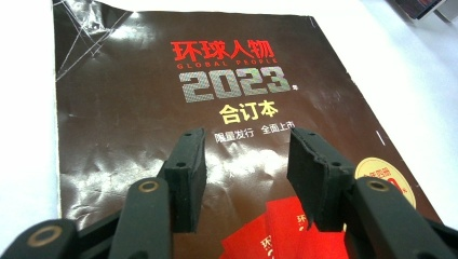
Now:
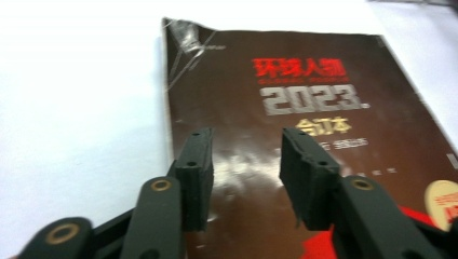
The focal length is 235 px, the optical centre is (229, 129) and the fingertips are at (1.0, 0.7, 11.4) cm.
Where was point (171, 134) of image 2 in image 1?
[58, 132]
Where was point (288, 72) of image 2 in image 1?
[211, 55]
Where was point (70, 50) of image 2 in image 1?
out of view
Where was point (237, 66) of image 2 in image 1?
[150, 50]
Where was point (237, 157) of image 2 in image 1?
[146, 151]
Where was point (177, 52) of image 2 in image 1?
[76, 35]
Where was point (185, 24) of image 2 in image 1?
[84, 2]
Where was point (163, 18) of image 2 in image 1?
out of view
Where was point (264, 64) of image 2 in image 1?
[183, 47]
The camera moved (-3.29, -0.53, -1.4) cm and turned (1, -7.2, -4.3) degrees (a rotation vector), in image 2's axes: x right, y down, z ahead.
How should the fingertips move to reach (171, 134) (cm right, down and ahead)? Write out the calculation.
In image 1: (58, 132)
Lens distortion: small
Corrected for the turn = (58, 132) rotated by (-1, 7.2, 4.3) degrees = (100, 125)
Disparity in x = 100 - 171 = -71 px
Pixels from centre = 100 - 229 = -129 px
Depth = (focal length · move right - pixels from centre · move ahead) / disparity = (235 · (-3.29) - (-129) · (-1.4)) / (-71) = (-773.15 - 180.6) / (-71) = -953.75 / (-71) = 13.4 cm
Right of the camera = (x - centre x) · depth / focal length = (171 - 229) · 13.4 / 235 = -3.3 cm
Down from the camera = (y - centre y) · depth / focal length = (134 - 129) · 13.4 / 235 = 0.3 cm
From the fingertips = (right, down, depth) - fingertips = (-3.3, 0.3, 13.4) - (1.0, 0.7, 11.4) = (-4.3, -0.4, 2.0) cm
Would the fingertips close on that exact spot? no
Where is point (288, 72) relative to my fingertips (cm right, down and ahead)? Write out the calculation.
In image 1: (211, 55)
Lens distortion: small
Corrected for the turn = (211, 55) rotated by (-1, 7.2, 4.3) degrees = (246, 59)
Disparity in x = 246 - 288 = -42 px
Pixels from centre = 246 - 229 = 17 px
Depth = (focal length · move right - pixels from centre · move ahead) / disparity = (235 · (-3.29) - 17 · (-1.4)) / (-42) = (-773.15 - (-23.8)) / (-42) = -749.35 / (-42) = 17.8 cm
Right of the camera = (x - centre x) · depth / focal length = (288 - 229) · 17.8 / 235 = 4.5 cm
Down from the camera = (y - centre y) · depth / focal length = (72 - 129) · 17.8 / 235 = -4.3 cm
From the fingertips = (right, down, depth) - fingertips = (4.5, -4.3, 17.8) - (1.0, 0.7, 11.4) = (3.5, -5.0, 6.4) cm
Would the fingertips close on that exact spot? no
